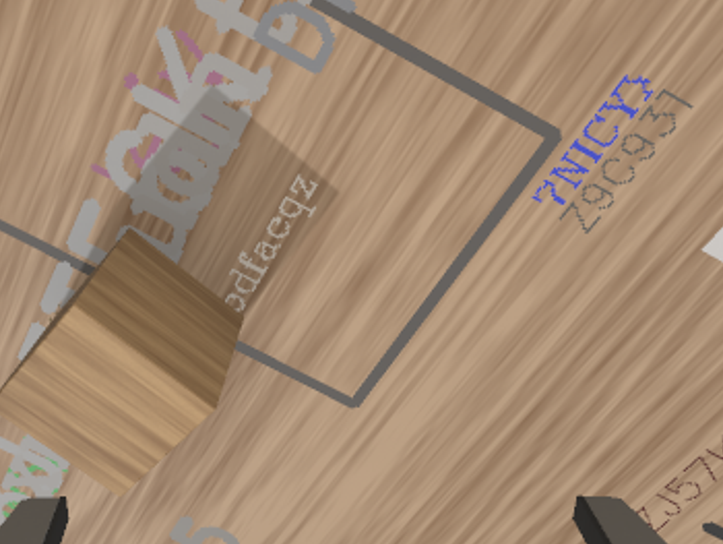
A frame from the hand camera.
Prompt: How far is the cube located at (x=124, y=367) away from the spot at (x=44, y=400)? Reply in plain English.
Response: Just about 1.0 in.

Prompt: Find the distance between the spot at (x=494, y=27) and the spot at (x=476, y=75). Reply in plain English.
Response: roughly 0.5 in

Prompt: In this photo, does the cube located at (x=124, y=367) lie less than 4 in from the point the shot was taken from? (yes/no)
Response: no

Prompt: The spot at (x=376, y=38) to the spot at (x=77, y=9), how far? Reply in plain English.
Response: It's about 3.1 in.

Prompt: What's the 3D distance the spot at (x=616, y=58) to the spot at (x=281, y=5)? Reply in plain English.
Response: approx 3.3 in

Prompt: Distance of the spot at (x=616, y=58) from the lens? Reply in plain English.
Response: Roughly 7.2 in from the viewpoint.

